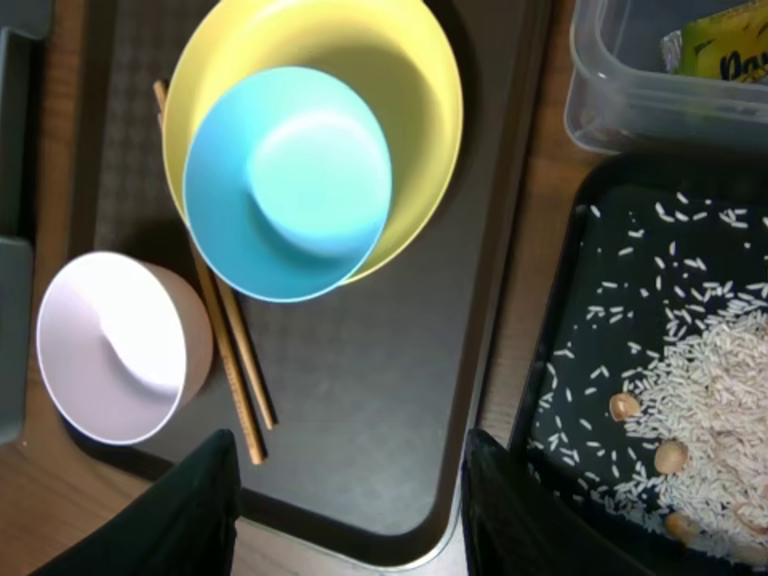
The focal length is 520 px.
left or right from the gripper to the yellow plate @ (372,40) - right
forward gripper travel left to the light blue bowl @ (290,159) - 24.3 cm
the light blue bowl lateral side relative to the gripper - left
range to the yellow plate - 29.4 cm
